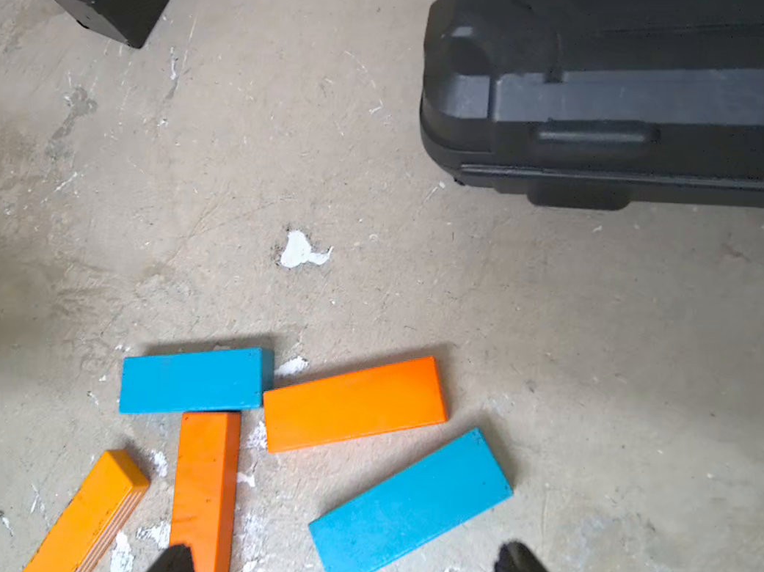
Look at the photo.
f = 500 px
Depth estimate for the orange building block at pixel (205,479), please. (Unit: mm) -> 254 millimeters or so.
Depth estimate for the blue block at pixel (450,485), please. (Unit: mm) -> 218 millimeters or so.
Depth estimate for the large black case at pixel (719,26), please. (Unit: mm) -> 165 millimeters or so.
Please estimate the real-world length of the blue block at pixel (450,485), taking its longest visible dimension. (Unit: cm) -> 8.9 centimeters.
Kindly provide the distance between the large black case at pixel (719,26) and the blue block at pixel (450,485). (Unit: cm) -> Looks like 18.7 centimeters.
